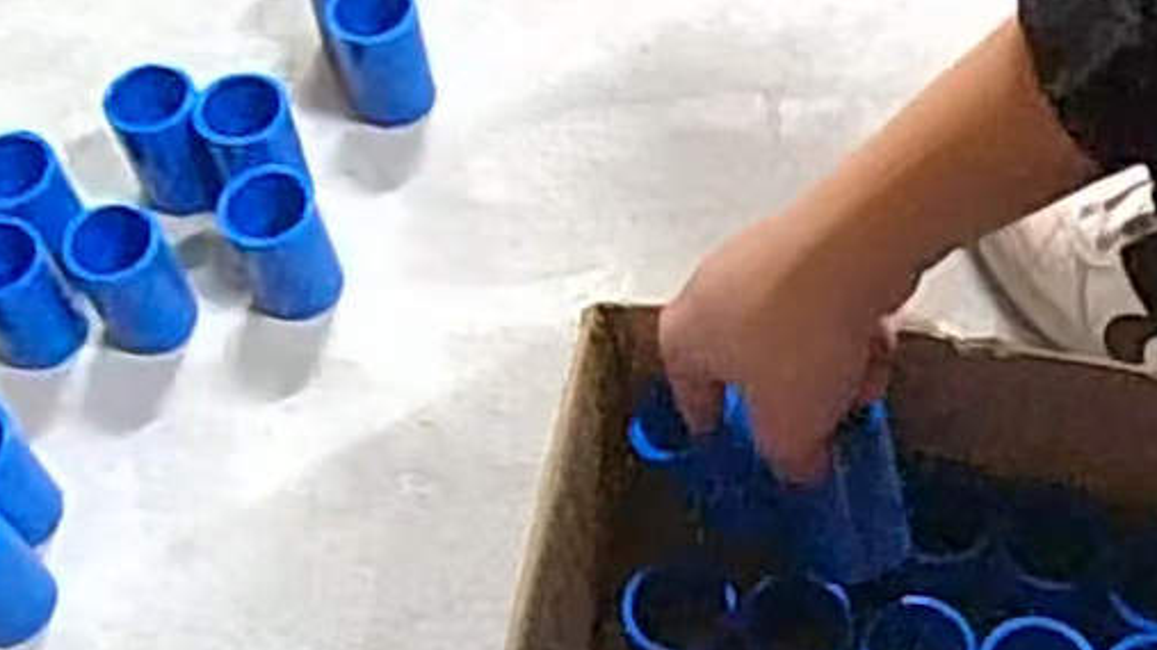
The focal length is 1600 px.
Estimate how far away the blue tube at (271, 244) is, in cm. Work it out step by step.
Edge pixels: (248, 170), (310, 322)
True size ~ 6.7 cm
Size in the image = sqrt((310 - 248)**2 + (322 - 170)**2) = 164 px
Depth = focal length * true size / size in the image = 1600 * 6.7 / 164 = 65.4 cm
